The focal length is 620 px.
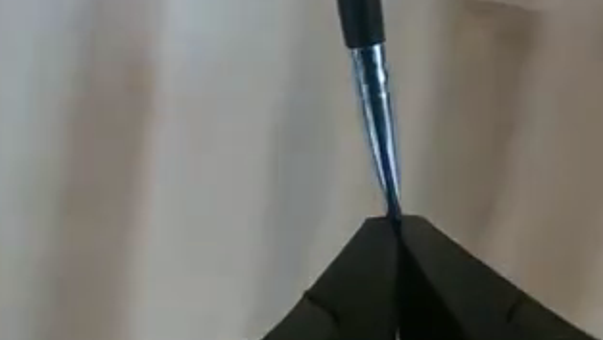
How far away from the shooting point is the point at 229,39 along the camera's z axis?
0.21 metres

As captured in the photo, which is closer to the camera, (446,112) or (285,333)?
(285,333)

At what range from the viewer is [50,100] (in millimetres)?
212

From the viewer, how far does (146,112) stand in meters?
0.21

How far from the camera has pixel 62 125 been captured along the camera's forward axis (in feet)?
0.70

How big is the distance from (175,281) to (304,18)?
0.10 m

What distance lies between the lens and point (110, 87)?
0.695 feet

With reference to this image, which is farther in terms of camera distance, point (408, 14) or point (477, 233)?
point (477, 233)

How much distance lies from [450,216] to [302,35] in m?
0.09

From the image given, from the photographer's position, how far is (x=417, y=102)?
8.57 inches

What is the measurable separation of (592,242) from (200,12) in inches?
6.66

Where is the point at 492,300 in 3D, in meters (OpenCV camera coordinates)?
(0.023, 0.015, 0.073)

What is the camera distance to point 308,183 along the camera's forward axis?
224 mm

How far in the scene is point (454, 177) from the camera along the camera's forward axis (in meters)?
0.23

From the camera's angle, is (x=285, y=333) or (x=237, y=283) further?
(x=237, y=283)

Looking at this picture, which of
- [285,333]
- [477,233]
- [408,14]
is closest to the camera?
[285,333]

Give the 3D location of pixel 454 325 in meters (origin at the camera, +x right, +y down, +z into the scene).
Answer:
(0.017, 0.017, 0.069)

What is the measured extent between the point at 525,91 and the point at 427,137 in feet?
0.13

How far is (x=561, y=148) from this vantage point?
22.4 centimetres

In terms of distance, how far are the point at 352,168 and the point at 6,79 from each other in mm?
120

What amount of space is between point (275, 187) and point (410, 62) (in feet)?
0.21

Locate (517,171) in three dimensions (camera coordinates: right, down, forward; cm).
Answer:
(8.0, 0.1, 22.6)

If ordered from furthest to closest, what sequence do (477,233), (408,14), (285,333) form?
(477,233)
(408,14)
(285,333)
